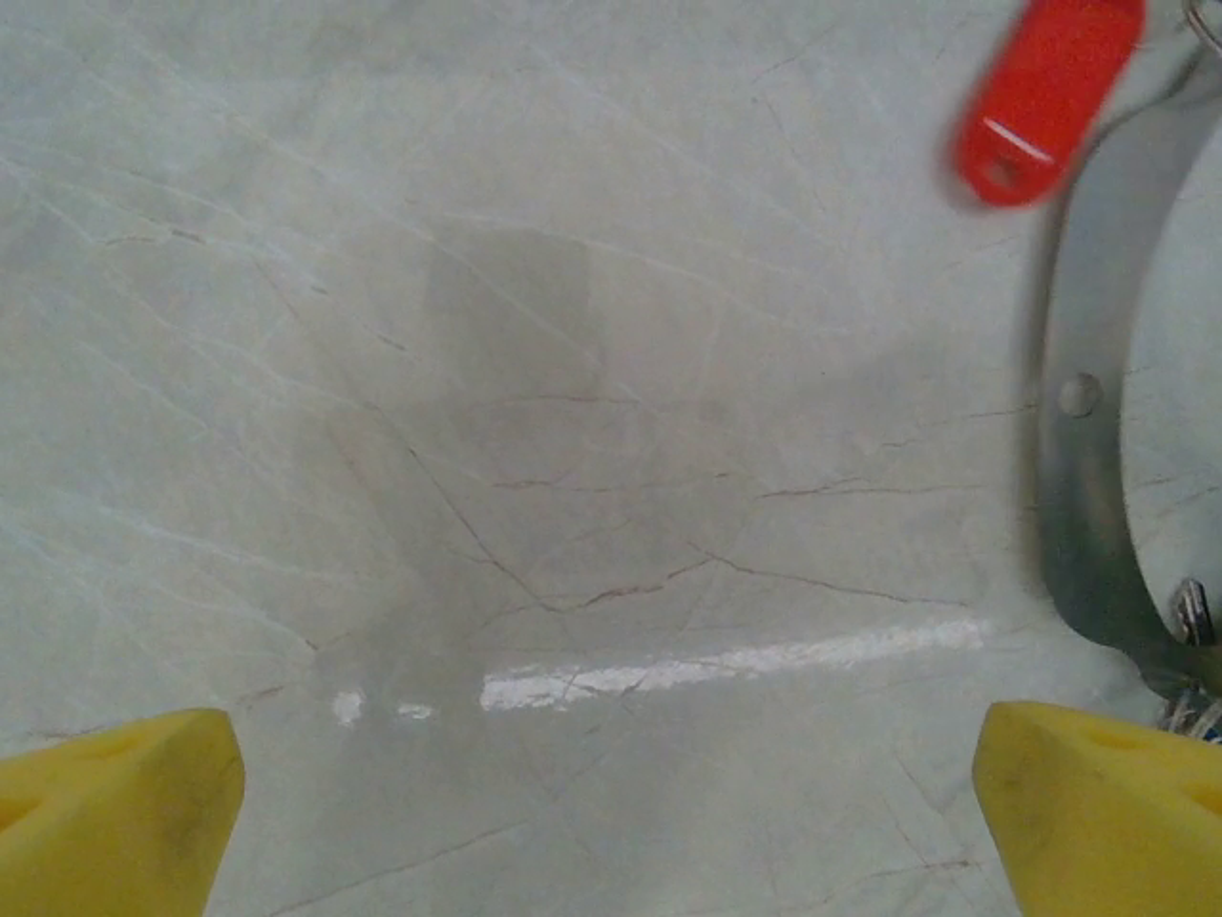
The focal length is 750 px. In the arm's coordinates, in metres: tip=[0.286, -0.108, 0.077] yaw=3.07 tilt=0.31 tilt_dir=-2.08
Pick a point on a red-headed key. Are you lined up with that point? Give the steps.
Red-headed key: pixel (1037, 104)
Spot straight below the gripper: (563, 584)
Offset right in the picture ≈ 0.090 m
Offset up in the picture ≈ 0.093 m
Picture right, in the arm's axes = (cos(yaw), sin(yaw)) = (cos(3.07), sin(3.07)) = (-0.997, 0.072)
Picture up, in the arm's axes = (-sin(yaw), cos(yaw)) = (-0.072, -0.997)
Move = offset right × picture right + offset up × picture up = 0.090 × (-0.997, 0.072) + 0.093 × (-0.072, -0.997) = (-0.096, -0.086) m
Target = tip + move = (0.286, -0.108) + (-0.096, -0.086) = (0.190, -0.194) m
Length of the move = √((-0.096)² + (-0.086)²) = 0.129 m
Lined up (within 0.02 m)? 0.129 ≥ 0.02, so no
